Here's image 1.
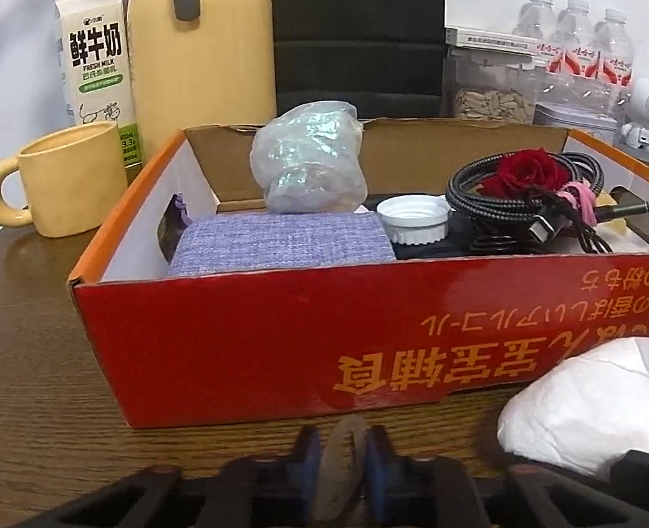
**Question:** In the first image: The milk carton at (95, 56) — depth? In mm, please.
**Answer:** The z-distance from the camera to the milk carton at (95, 56) is 433 mm.

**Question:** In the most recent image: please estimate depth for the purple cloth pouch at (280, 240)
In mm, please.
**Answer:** The image puts the purple cloth pouch at (280, 240) at a depth of 212 mm.

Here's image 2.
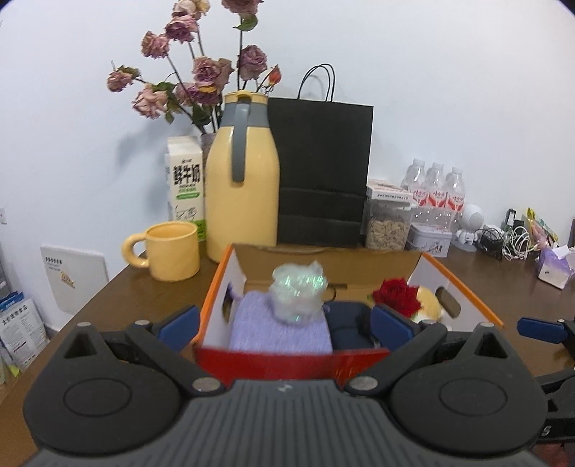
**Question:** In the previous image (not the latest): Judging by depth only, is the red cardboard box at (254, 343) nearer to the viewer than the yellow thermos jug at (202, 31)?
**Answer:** Yes.

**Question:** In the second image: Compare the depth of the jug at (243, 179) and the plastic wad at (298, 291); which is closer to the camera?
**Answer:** Between the jug at (243, 179) and the plastic wad at (298, 291), the one more in the foreground is the plastic wad.

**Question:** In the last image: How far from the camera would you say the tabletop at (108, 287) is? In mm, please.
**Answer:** The camera is separated from the tabletop at (108, 287) by 376 mm.

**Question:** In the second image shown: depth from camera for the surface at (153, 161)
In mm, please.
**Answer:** Along the camera's viewing axis, the surface at (153, 161) is 685 mm out.

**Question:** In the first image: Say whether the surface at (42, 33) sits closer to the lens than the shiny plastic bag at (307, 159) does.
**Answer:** No.

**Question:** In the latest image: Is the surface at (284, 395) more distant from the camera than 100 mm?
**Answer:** No.

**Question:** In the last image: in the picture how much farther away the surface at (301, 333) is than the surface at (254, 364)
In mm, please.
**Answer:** Seen from the camera, the surface at (301, 333) lies further off than the surface at (254, 364) by about 56 mm.

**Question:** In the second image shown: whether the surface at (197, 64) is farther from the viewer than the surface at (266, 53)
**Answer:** No.

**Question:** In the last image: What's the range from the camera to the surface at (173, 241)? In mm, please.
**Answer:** From the lens, the surface at (173, 241) is about 398 mm away.

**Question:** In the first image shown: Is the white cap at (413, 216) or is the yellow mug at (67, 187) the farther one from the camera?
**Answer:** Of the white cap at (413, 216) and the yellow mug at (67, 187), the one sitting further away is the yellow mug.

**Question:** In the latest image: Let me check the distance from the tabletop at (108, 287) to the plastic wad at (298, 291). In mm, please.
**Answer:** The segment joining the tabletop at (108, 287) and the plastic wad at (298, 291) has a length of 336 mm.

